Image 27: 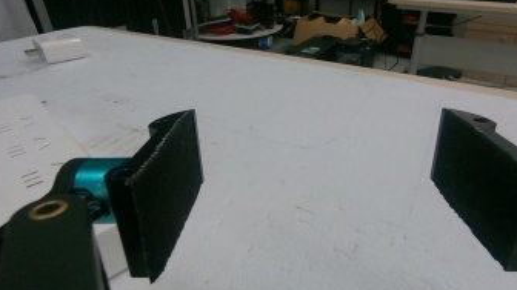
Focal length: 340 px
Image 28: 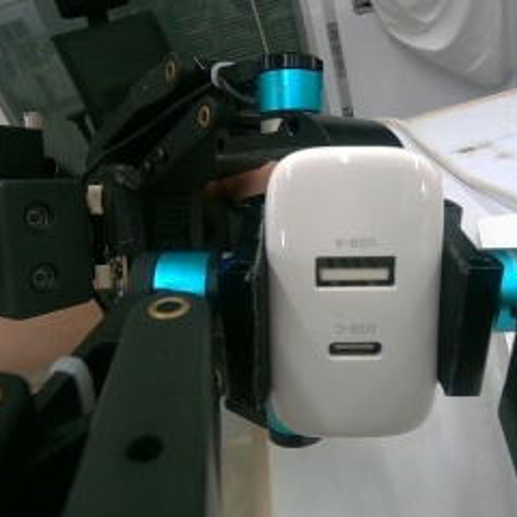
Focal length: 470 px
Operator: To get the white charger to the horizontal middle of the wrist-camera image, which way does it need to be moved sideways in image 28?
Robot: Left.
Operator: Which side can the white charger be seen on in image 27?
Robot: Left.
